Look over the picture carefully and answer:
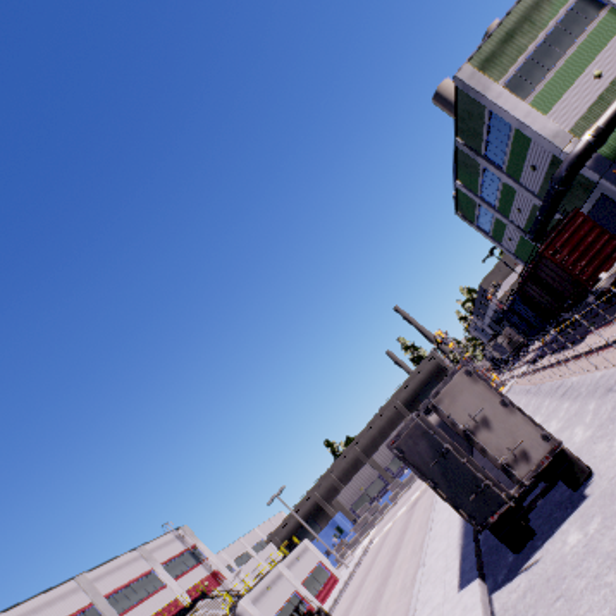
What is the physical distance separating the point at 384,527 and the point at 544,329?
26850 millimetres

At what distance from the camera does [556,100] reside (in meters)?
30.0

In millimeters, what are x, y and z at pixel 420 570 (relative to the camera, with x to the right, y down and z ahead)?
(4047, 9311, 18860)

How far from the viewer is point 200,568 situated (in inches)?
2055

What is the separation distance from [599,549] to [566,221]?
2330 centimetres

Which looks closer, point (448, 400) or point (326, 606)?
point (448, 400)

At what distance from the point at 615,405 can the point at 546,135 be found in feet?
64.7

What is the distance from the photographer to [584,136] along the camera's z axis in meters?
28.1

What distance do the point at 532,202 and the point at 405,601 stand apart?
96.9 feet

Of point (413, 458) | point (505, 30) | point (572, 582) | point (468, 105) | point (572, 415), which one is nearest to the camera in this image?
point (572, 582)

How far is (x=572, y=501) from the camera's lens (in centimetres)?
1224

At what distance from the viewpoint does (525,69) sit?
30859mm

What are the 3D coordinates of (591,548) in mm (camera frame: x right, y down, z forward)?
(5137, 4344, 9450)

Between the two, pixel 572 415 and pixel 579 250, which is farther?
pixel 579 250

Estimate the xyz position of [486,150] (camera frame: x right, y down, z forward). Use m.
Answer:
(12.33, -10.69, 37.48)

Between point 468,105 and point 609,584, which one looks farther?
point 468,105

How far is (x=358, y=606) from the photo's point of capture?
91.3 feet

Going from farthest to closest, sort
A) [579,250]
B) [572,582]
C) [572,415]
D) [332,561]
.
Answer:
[332,561] → [579,250] → [572,415] → [572,582]

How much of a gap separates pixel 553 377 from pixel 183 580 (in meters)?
37.7

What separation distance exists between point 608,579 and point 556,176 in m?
25.7

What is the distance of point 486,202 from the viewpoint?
150 feet

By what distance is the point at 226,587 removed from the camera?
51.6 metres

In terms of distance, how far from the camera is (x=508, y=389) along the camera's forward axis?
50315 millimetres
